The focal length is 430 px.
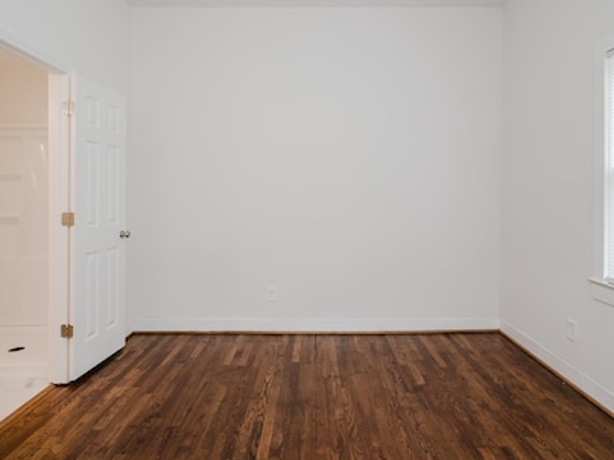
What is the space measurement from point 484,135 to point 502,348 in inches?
77.5

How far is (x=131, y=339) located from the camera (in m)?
4.06

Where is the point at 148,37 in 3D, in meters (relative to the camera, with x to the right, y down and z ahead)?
(-1.50, -1.84, 4.08)

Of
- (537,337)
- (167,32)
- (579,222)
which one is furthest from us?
(167,32)

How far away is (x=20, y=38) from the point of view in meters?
2.49

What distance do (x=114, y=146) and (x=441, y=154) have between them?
9.64 ft

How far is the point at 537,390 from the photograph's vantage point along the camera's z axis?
2.88 m

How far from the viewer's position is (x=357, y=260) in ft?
13.7

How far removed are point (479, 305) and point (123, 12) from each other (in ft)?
14.2

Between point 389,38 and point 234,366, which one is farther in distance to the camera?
point 389,38

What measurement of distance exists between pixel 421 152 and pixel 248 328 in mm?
2373

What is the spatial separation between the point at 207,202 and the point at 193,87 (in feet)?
3.64

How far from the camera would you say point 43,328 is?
419 cm

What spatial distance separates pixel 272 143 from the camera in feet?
13.5

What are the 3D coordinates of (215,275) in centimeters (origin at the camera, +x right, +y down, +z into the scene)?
(-88, 43, 419)

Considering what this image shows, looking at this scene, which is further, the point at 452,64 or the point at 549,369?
the point at 452,64

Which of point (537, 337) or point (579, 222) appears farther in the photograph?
point (537, 337)

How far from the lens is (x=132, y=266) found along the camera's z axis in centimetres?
418

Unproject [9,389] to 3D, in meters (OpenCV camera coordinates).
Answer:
(-2.00, 1.07, 3.02)

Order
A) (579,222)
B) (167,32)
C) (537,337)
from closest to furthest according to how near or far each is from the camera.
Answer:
(579,222) < (537,337) < (167,32)

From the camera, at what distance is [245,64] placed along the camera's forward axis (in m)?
4.07

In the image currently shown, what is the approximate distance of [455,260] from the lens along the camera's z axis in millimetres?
4157

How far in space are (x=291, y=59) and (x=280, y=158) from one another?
945 mm
